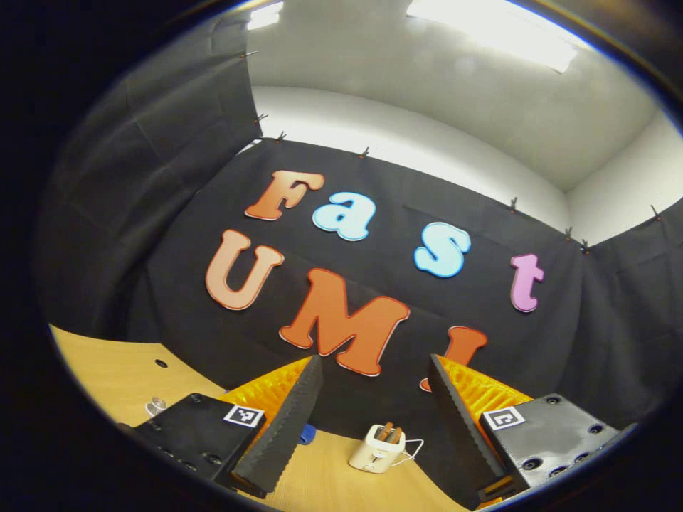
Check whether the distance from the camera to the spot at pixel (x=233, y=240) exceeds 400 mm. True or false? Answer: True.
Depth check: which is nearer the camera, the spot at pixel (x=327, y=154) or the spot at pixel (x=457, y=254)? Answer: The spot at pixel (x=457, y=254).
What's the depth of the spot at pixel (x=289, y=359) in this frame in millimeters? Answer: Around 658 mm.
